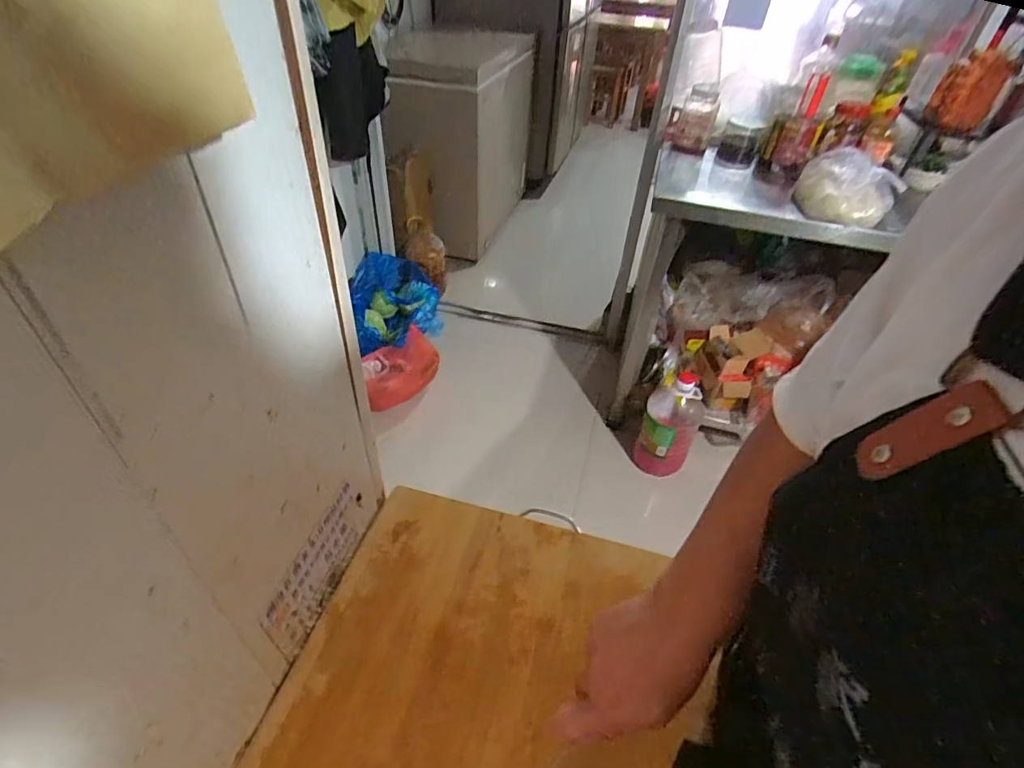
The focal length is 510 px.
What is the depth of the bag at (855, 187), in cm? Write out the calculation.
Edges: (806, 163), (882, 219)
Real span ≈ 20.3 cm
Apparent span = sqrt((882 - 806)^2 + (219 - 163)^2) = 94 px
Distance from the camera = focal length * real span / apparent span = 510 * 20.3 / 94 = 110.1 cm
